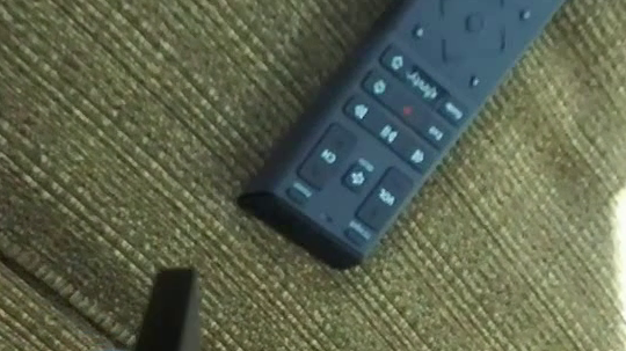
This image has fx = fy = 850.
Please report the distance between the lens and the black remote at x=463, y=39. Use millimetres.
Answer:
~263 millimetres.
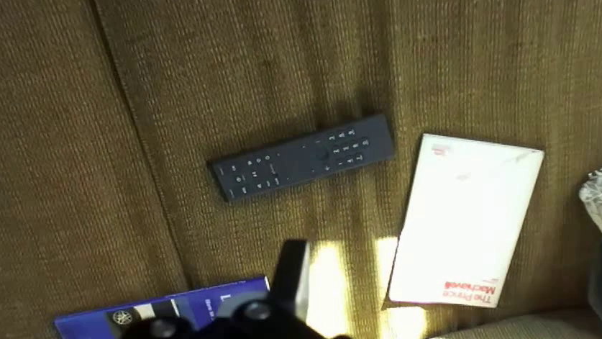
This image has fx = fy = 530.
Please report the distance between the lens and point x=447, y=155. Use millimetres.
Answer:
~510 millimetres.
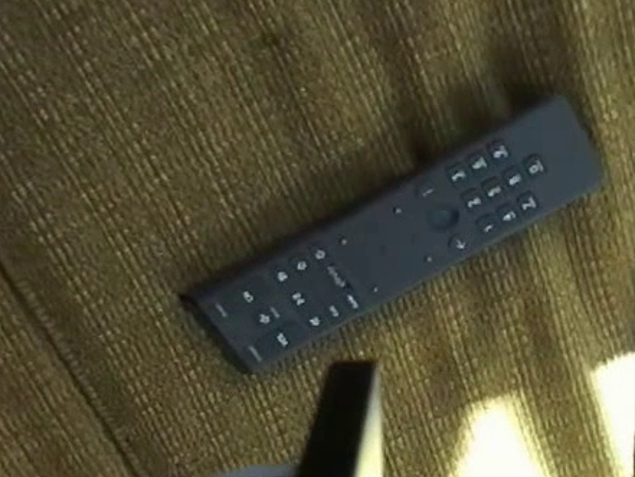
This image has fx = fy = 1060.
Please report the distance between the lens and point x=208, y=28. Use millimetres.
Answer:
~405 millimetres.
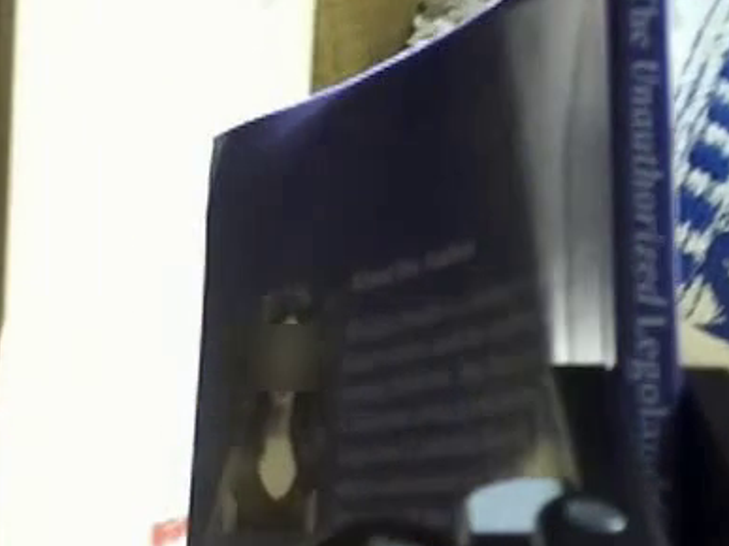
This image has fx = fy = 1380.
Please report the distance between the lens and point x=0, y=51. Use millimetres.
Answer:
~332 millimetres.
